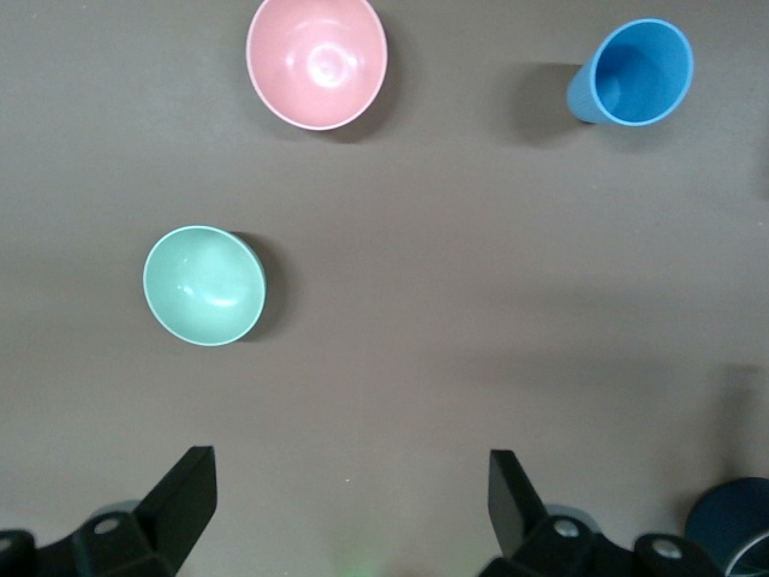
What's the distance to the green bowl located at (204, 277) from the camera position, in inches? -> About 21.7 inches.
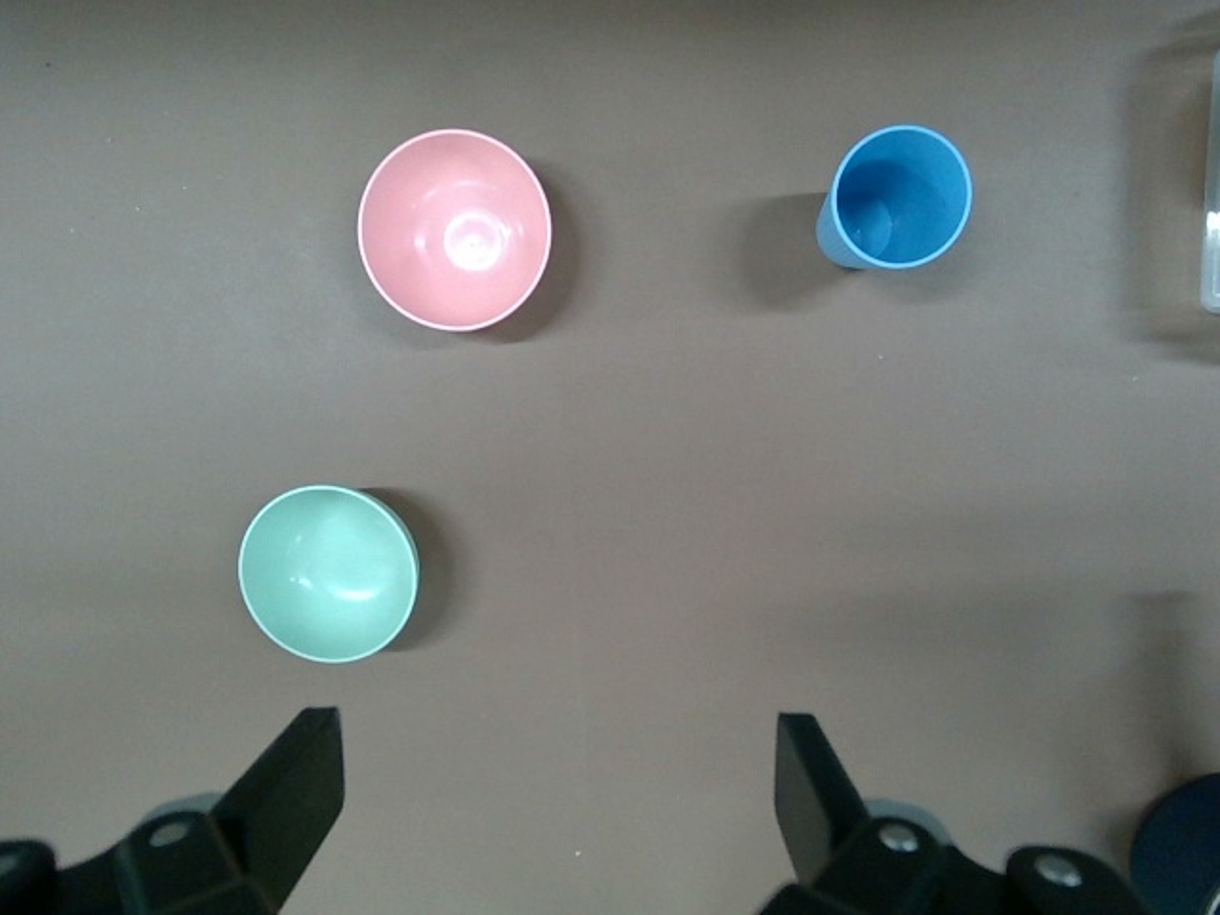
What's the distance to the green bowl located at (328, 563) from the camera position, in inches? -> About 23.2 inches.
